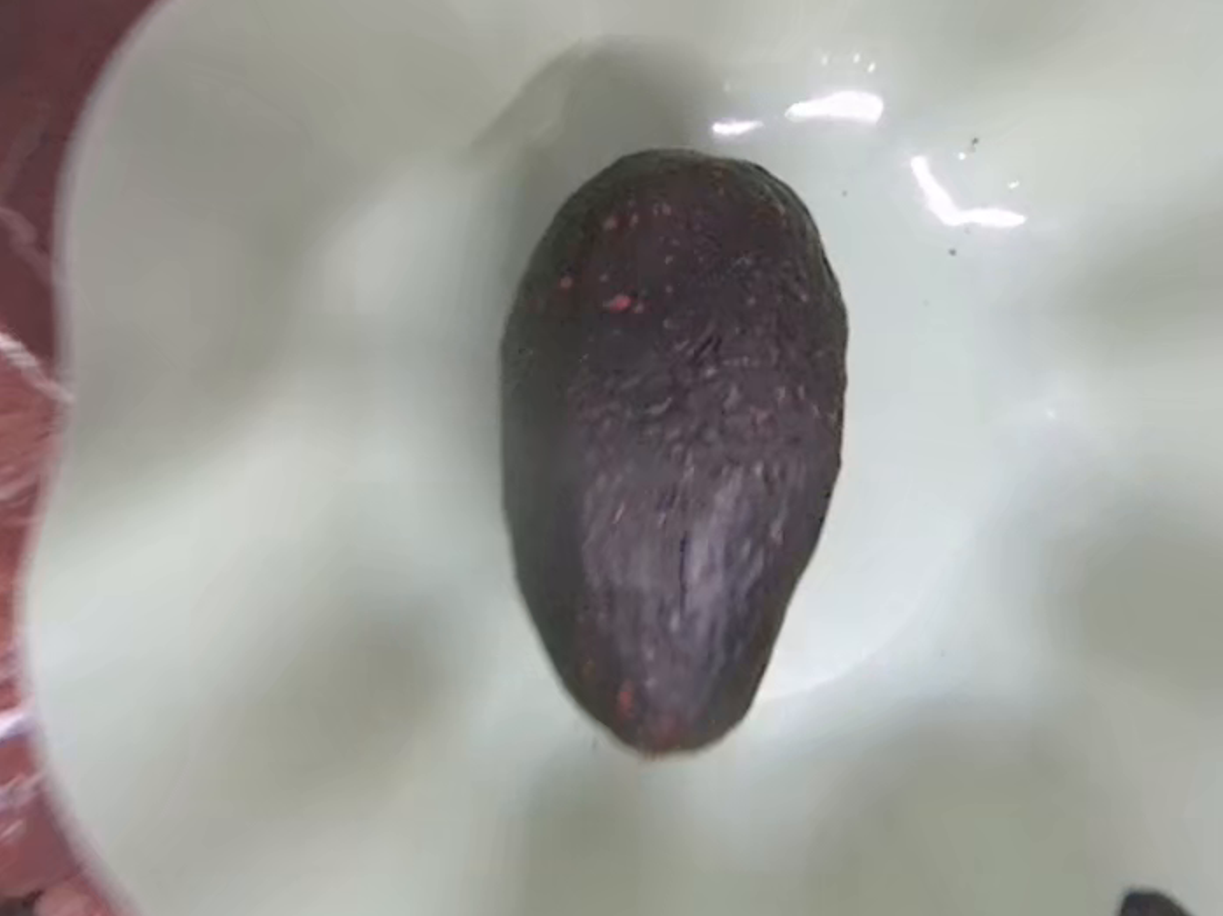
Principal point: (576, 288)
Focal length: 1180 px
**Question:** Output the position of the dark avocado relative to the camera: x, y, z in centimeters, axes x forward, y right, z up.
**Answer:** (17.4, 1.6, -0.4)

